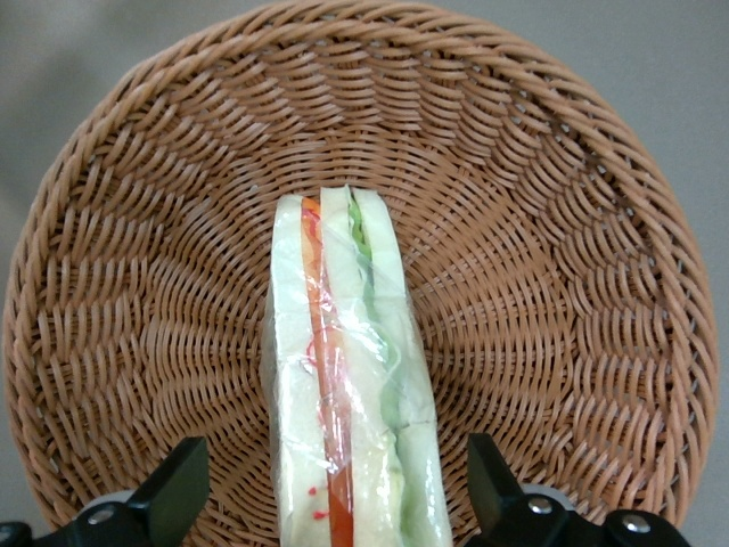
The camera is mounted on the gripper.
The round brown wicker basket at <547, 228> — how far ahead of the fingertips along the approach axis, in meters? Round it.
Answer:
about 0.05 m
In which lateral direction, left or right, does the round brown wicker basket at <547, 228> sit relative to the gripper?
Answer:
right
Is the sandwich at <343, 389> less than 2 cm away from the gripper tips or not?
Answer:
no
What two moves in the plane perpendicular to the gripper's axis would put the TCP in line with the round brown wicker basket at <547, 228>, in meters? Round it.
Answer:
0.10 m right; 0.07 m up
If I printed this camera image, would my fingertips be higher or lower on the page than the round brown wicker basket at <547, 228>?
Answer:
lower
